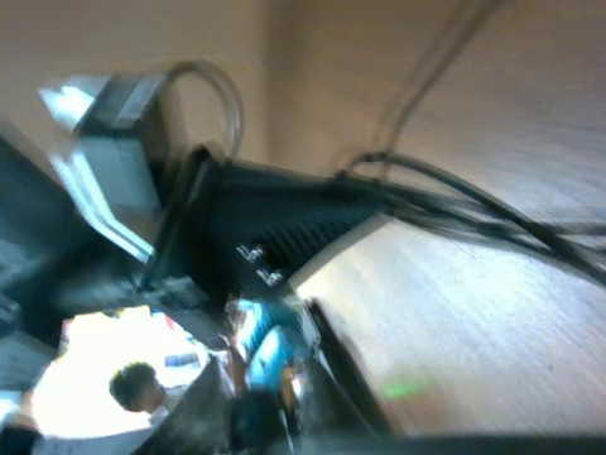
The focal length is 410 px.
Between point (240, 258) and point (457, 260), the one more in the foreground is point (240, 258).
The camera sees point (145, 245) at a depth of one hundred seventy-six millimetres.
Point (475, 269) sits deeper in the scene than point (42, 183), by eighty-three millimetres.
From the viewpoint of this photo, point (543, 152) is two hundred eighteen millimetres away.
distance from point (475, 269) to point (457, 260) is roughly eighteen millimetres
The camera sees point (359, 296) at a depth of four hundred seventy-nine millimetres.
